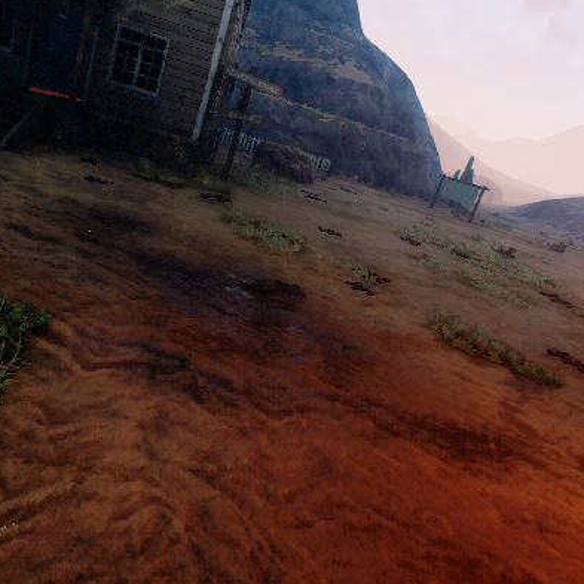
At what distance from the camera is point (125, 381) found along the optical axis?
11.3 feet

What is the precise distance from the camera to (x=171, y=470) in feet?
9.10

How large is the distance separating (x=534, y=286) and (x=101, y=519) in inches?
543

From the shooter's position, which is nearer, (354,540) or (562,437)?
(354,540)

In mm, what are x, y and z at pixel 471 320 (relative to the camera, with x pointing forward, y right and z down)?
(8251, 2912, 418)

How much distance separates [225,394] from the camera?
145 inches

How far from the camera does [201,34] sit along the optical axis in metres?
11.8

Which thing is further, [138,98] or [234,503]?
[138,98]

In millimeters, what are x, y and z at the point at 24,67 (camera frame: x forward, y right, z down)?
(11567, -7144, -5998)

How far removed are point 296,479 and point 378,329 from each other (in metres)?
3.42

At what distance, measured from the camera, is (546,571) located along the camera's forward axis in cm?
319

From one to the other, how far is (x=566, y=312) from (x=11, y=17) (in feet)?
51.4

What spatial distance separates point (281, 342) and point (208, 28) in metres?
10.3

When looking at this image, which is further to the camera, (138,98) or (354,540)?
(138,98)

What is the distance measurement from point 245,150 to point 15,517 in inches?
1032

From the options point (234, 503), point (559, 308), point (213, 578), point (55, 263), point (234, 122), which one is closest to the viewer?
point (213, 578)

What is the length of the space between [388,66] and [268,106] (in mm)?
24987

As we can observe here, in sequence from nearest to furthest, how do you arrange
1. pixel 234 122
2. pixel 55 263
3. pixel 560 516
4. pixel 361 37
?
pixel 560 516 → pixel 55 263 → pixel 234 122 → pixel 361 37

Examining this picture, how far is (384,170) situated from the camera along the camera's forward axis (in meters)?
31.6

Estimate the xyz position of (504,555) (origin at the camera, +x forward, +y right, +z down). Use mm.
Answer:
(3180, 1263, 1573)

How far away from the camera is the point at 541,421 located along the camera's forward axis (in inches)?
207

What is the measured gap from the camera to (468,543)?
3162 millimetres

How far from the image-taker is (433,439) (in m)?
4.18
